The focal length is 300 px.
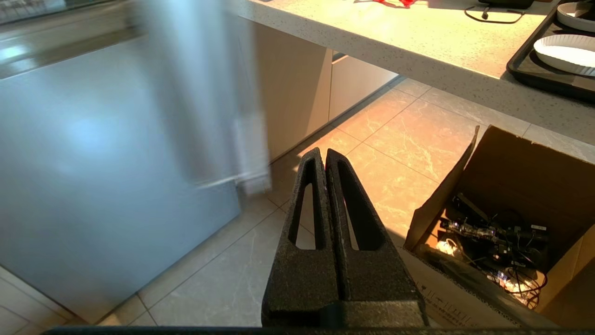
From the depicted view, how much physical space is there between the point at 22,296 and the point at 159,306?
1.181ft

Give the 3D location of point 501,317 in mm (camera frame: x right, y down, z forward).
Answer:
(470, 343, 677)

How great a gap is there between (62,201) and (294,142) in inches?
35.10

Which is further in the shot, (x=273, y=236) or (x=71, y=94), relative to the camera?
(x=273, y=236)

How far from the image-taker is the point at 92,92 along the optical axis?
62.8 centimetres

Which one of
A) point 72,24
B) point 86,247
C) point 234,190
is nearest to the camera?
point 72,24

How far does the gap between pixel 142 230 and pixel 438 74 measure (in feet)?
2.874

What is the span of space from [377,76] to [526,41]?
1.268 m

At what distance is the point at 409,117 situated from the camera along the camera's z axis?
165.2cm

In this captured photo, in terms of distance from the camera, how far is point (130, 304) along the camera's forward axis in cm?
100.8

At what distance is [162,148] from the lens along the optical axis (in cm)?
81.2

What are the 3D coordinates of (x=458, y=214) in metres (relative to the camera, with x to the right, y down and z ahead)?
(0.591, 0.171, 1.085)

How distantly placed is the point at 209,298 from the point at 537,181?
1.129 m

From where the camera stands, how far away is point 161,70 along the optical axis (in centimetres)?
71.3

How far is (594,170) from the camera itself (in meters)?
0.842

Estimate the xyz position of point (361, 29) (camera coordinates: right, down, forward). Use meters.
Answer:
(0.109, -0.228, 0.495)

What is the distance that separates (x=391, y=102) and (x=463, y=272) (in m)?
1.116

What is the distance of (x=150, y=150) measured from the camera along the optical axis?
0.790 metres

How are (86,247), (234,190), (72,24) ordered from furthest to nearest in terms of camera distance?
1. (234,190)
2. (86,247)
3. (72,24)

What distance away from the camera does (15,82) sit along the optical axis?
535 mm

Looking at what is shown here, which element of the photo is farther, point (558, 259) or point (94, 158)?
point (558, 259)

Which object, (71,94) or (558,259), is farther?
(558,259)

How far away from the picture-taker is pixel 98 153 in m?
0.698
